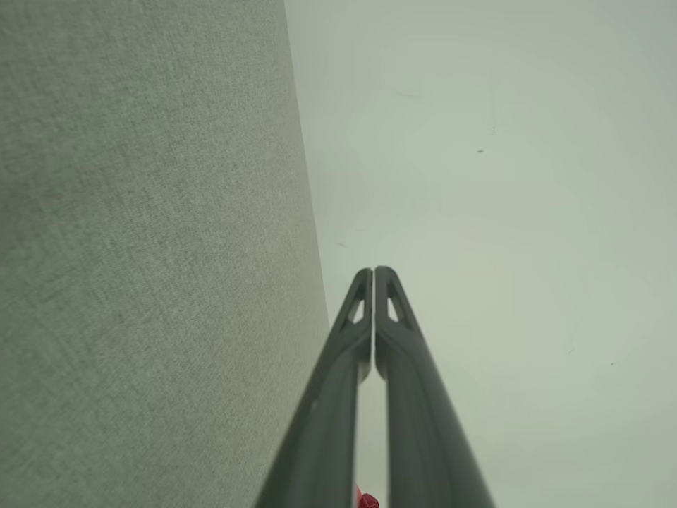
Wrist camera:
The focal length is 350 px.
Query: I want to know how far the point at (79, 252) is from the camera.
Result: Roughly 16.1 centimeters
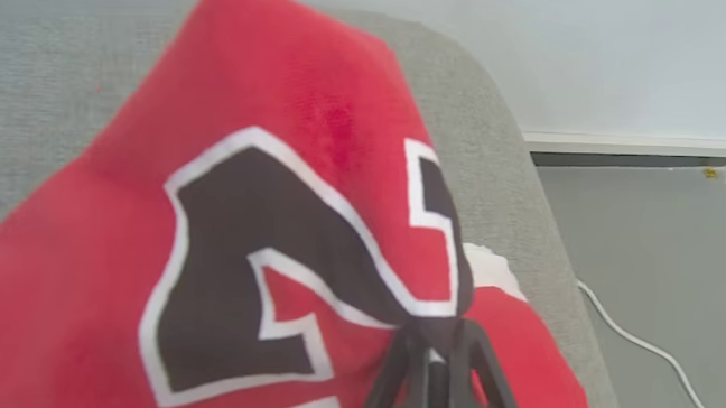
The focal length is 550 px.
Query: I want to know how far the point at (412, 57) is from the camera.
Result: Roughly 38.0 centimeters
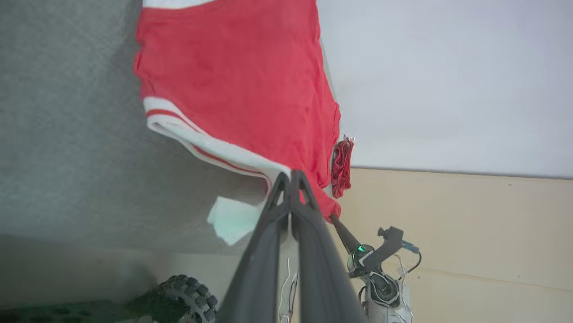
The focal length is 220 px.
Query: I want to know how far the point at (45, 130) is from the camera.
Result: Roughly 11.7 centimeters
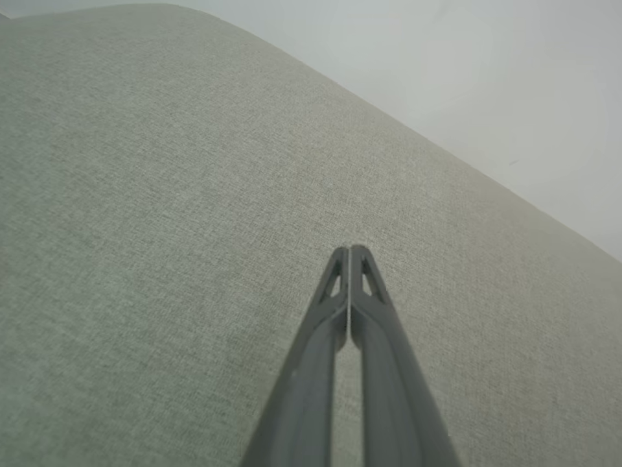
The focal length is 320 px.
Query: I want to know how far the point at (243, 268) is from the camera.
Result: Roughly 17.5 centimeters
